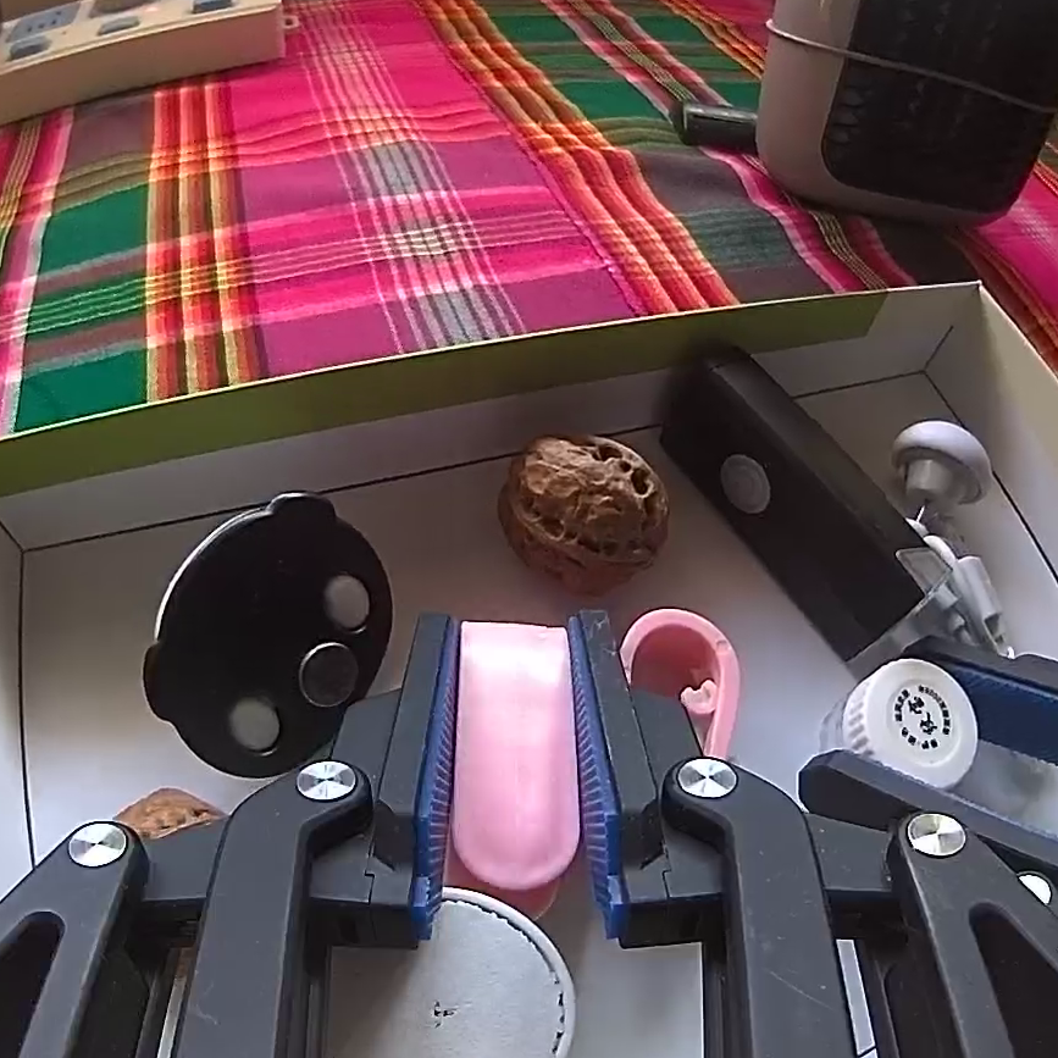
If a crop mistakenly cut the black round disc out of the photo, which half was kept, right or left?
right
If someone wrongly assumed the black round disc and the white power strip were equally far from the camera, would they underestimate or overestimate how big the white power strip is compared with the black round disc?
underestimate
Which half of a non-mirrored copy of this photo contains the white power strip, right or left?
left
With only the camera's flash as light, would the brown wrinkled nut at pixel x=581, y=510 receive less flash light than the white power strip?
no
Which direction, right or left, is a sideways-moving arm going if it passes over the pink clip before the small white capped bottle at pixel x=912, y=718?
right
Would the black round disc be left of centre in a horizontally flipped copy of this image?
no
